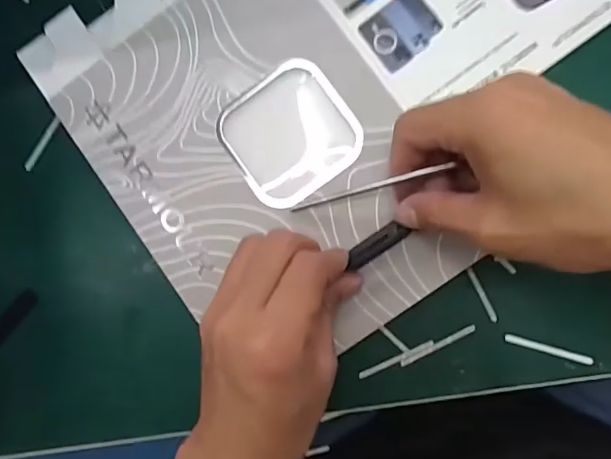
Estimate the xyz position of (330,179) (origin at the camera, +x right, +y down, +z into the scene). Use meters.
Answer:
(0.014, -0.028, 0.273)

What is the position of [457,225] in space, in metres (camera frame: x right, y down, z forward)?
(0.068, -0.002, 0.221)

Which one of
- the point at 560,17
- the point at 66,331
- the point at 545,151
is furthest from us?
the point at 66,331

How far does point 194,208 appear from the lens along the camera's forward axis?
274mm

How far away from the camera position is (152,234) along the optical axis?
274 mm

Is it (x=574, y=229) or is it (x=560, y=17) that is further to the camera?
(x=560, y=17)

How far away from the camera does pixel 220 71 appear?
0.898 ft

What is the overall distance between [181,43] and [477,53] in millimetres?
167

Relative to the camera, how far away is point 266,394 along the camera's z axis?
0.679ft

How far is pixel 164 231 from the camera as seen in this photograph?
0.273m

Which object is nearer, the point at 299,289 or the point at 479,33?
the point at 299,289

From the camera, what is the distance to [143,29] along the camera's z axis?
0.275m

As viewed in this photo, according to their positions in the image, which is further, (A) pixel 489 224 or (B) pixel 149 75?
(B) pixel 149 75

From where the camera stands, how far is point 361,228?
271 mm

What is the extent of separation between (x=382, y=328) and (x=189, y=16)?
208 mm

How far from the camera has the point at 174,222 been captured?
0.901 ft

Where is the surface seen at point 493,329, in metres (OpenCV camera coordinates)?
(0.102, 0.054, 0.266)

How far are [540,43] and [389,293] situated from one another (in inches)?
6.18

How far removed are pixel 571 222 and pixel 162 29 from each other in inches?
9.16

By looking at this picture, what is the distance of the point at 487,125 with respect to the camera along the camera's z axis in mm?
192

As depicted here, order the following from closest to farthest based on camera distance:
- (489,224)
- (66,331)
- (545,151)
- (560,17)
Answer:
(545,151), (489,224), (560,17), (66,331)

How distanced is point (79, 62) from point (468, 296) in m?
0.260

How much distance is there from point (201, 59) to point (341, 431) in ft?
0.973
